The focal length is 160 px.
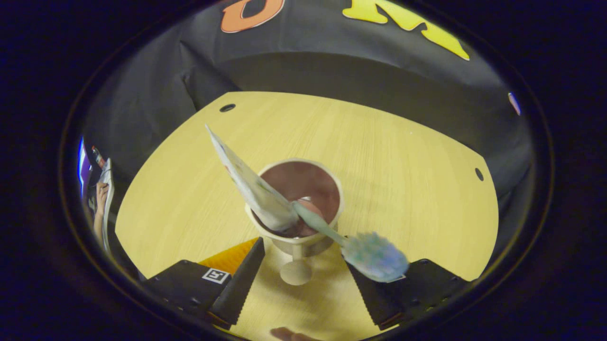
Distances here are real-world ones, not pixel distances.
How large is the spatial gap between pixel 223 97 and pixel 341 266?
67.3cm

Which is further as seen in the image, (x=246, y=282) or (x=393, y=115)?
(x=393, y=115)

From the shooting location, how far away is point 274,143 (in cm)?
29.0

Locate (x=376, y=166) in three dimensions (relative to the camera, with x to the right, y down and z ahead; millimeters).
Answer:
(131, -18, 257)

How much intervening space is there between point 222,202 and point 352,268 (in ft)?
0.694

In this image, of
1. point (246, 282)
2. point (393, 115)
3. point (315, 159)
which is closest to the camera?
point (246, 282)

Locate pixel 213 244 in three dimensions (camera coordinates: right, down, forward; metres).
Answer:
(-0.139, 0.118, 0.173)

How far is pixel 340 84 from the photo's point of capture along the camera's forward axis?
14.03 inches

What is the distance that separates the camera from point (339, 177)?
0.796 feet

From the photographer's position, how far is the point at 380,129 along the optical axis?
0.328 metres

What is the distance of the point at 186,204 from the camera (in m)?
0.210

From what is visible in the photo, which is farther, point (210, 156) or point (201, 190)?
point (210, 156)

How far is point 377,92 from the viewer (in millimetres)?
334

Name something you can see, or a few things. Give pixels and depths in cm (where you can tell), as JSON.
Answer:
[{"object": "desk", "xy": [403, 157], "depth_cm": 27.5}, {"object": "cup", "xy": [304, 179]}]

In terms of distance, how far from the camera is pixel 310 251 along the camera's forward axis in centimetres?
16.8

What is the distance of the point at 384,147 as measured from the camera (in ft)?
0.951

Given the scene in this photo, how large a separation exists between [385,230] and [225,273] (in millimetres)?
209

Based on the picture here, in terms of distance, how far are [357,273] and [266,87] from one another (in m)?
0.586
